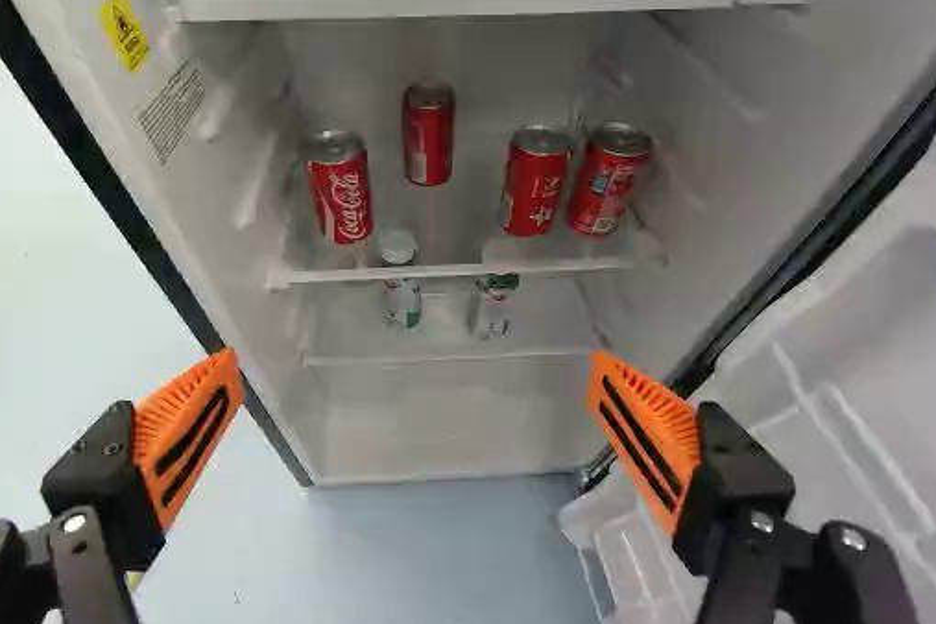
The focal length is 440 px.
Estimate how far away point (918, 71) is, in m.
0.21
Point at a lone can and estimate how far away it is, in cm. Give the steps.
Pixel: (340, 191)
Edge pixels: (333, 129), (343, 243)
Size in the image = √((343 − 333)² + (243 − 129)²) = 114 px
Physical size ≈ 11.1 cm
Distance from the camera = focal length × physical size ÷ size in the image = 440 × 11.1 ÷ 114 = 42.8 cm
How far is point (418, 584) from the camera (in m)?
0.60
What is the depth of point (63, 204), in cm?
112.0
